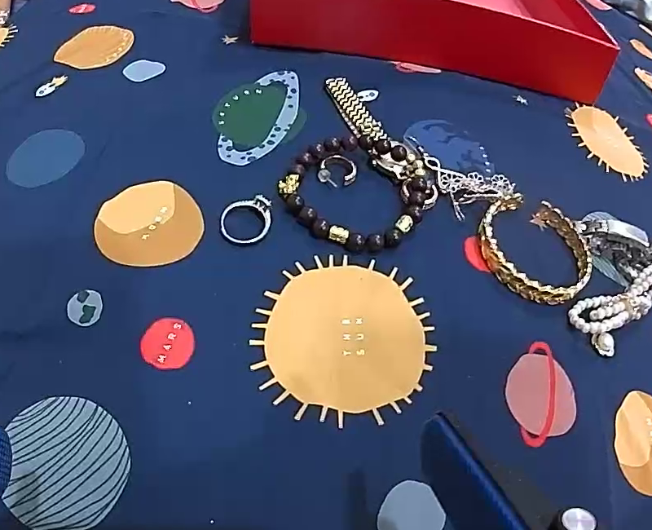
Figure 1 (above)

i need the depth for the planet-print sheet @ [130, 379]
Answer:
6.3 inches
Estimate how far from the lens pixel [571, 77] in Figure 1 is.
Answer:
11.5 inches
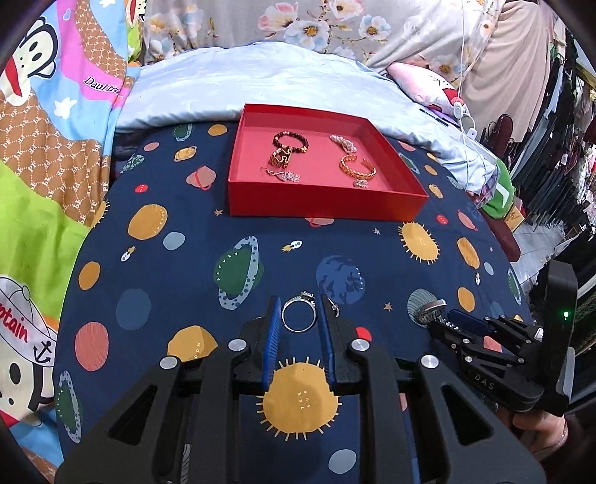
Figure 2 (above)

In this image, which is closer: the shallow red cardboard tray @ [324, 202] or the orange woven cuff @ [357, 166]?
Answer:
The shallow red cardboard tray
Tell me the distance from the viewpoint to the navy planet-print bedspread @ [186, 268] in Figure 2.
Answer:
7.9 inches
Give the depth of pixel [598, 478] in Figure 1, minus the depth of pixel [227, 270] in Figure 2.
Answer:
-1.6 inches
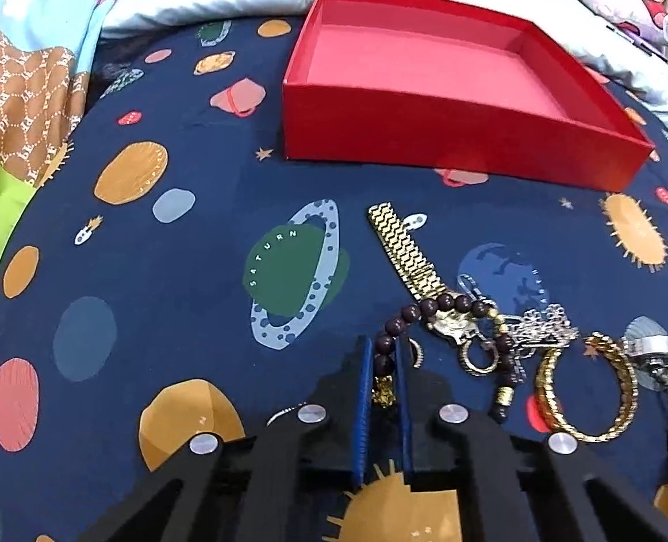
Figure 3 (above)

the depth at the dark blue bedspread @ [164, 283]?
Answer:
6.0 inches
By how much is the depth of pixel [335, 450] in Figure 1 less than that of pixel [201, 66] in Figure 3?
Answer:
4.0 inches
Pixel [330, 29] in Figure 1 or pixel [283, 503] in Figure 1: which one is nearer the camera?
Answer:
Pixel [283, 503] in Figure 1
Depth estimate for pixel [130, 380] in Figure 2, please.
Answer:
4.9 inches
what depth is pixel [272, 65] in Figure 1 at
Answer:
10.9 inches
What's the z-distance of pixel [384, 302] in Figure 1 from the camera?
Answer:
7.7 inches
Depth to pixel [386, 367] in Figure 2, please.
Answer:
2.5 inches
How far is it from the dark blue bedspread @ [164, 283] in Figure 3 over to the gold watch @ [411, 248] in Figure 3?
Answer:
4.6 inches
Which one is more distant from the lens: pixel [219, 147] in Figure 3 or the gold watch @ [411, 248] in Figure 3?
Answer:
Pixel [219, 147] in Figure 3
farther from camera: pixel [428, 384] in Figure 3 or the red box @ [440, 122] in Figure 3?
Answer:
The red box @ [440, 122] in Figure 3
